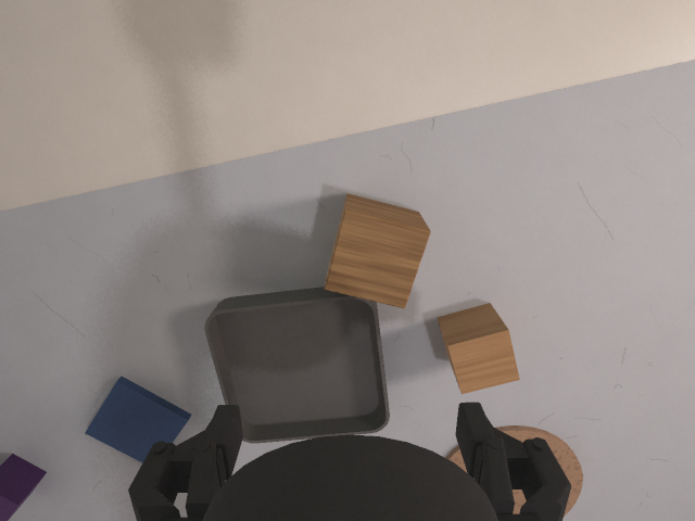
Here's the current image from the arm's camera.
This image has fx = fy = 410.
Which one is more in the foreground, the block near x=377, y=251 or the tray near x=300, y=364? Answer: the block
Please tell me the depth of the tile near x=136, y=420 as seen from the camera. Answer: 26.7 cm
Can you tell how far the point at x=331, y=348 is from the camera? Answer: 24.8 cm
I'm checking: the point at x=32, y=469 further than 10 cm from the camera? (Y/N) Answer: Y
Please tell me the depth of the point at x=686, y=364 as seen from the camera. Answer: 25.0 cm
